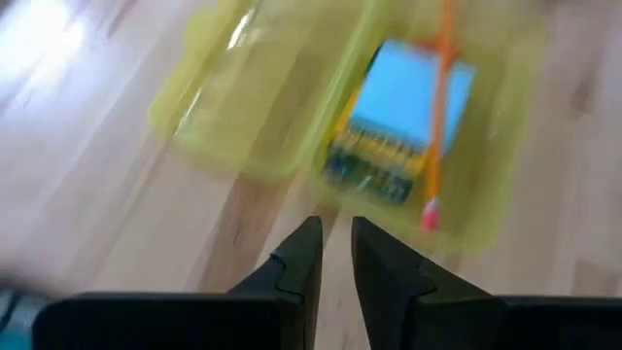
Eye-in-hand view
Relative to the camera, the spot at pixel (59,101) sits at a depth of 283 millimeters.
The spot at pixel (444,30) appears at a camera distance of 302 millimeters.
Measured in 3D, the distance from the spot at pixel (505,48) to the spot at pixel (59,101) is 420 millimeters.
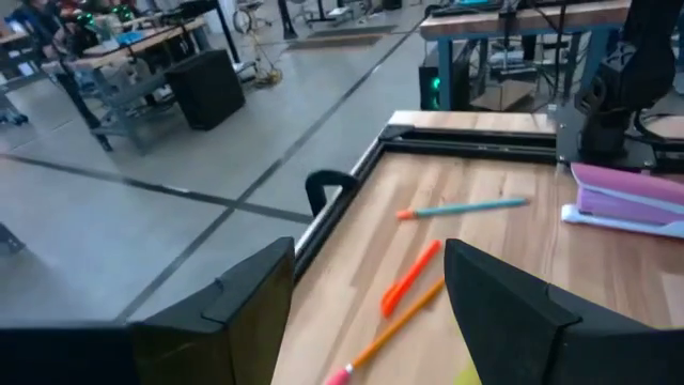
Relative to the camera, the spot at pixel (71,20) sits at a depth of 3363 millimeters.
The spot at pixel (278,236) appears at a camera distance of 1939 millimeters.
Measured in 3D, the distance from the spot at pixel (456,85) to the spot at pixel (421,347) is 1709 millimeters.
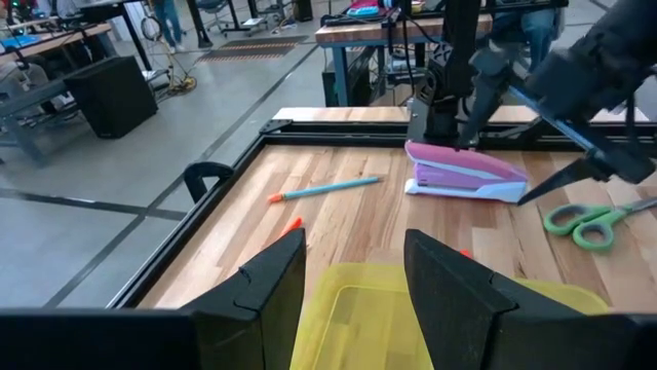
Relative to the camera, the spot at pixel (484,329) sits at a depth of 63 millimeters.
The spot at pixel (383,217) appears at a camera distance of 492 millimeters.
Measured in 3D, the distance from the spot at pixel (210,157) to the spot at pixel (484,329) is 2714 millimeters.
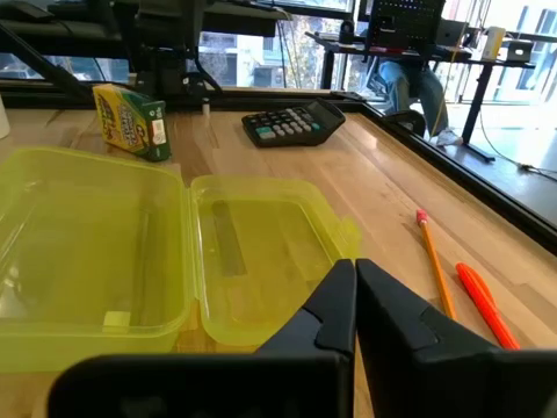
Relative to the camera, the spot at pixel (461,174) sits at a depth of 509 millimeters.
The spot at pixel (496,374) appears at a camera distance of 34 millimeters.
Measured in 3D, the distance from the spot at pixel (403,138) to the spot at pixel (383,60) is 2665 millimeters.
